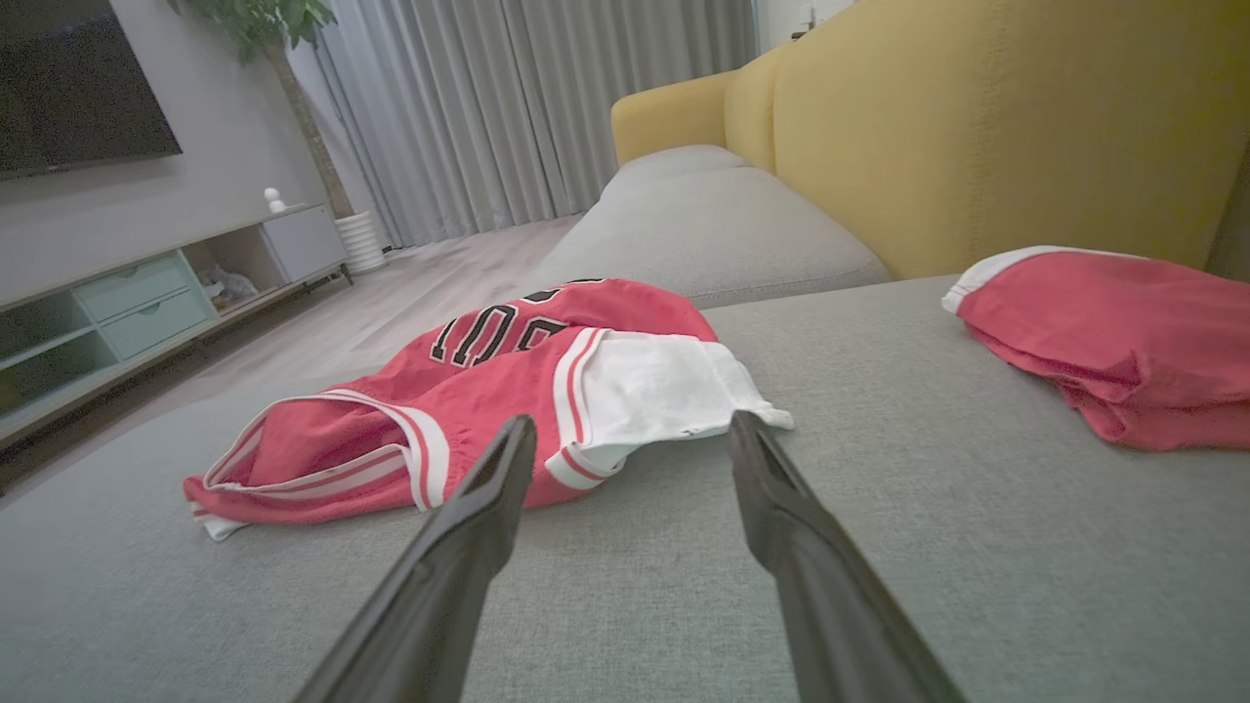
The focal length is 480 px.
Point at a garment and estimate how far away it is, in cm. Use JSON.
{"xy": [597, 357], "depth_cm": 28.7}
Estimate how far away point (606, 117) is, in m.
3.327
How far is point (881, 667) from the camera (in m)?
0.056
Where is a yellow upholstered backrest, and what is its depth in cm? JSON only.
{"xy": [996, 125], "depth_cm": 47.6}
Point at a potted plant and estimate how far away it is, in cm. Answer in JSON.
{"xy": [249, 30], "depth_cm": 250.2}
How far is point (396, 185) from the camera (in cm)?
366.5
